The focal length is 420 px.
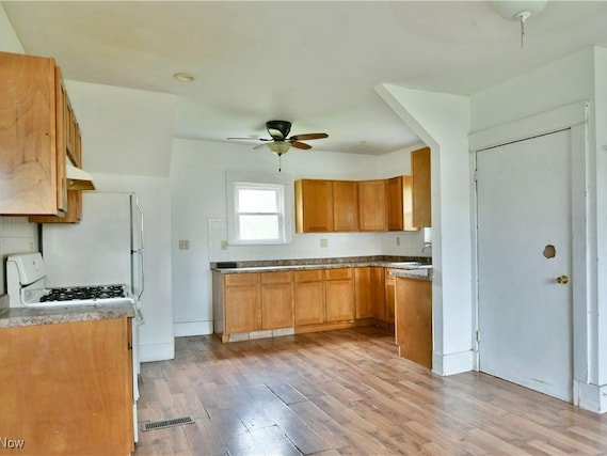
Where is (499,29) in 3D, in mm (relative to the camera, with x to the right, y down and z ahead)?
(1187, -1200, 2553)

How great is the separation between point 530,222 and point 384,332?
261 centimetres

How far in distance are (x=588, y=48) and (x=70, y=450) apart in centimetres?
389

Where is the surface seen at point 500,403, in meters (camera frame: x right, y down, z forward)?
(1.41, 1.25, 3.02)

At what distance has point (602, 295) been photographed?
2.84 metres

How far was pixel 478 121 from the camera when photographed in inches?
148

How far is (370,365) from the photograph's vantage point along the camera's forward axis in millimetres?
3982

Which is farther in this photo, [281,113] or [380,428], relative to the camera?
[281,113]

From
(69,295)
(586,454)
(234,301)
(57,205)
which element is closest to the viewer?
(57,205)

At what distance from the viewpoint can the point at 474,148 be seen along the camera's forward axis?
374 centimetres

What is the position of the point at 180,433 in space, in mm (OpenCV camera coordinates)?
(-766, 1279, 2647)

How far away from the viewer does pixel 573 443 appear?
2.40 m

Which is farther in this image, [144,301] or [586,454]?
[144,301]

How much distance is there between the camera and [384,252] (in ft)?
21.2

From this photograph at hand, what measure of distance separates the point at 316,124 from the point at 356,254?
2.43 m

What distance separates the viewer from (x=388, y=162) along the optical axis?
634 cm

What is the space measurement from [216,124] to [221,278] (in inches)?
68.2

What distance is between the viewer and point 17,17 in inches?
92.0

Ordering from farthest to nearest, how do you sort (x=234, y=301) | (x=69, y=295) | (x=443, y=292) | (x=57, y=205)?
(x=234, y=301)
(x=443, y=292)
(x=69, y=295)
(x=57, y=205)

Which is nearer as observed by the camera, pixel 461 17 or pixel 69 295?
pixel 461 17

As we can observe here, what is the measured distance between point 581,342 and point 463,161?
1711mm

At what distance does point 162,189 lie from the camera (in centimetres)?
440

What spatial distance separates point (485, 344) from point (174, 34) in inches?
134
